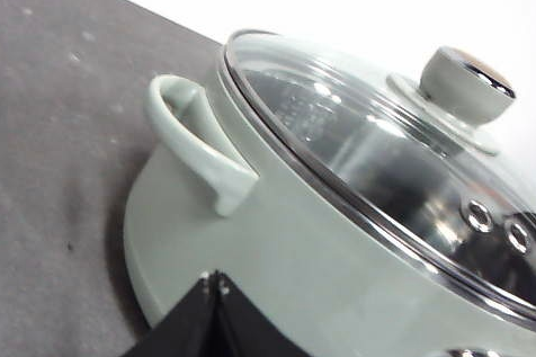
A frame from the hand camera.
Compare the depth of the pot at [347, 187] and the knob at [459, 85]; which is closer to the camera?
The closer one is the pot.

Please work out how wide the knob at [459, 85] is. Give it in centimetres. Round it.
roughly 3 centimetres

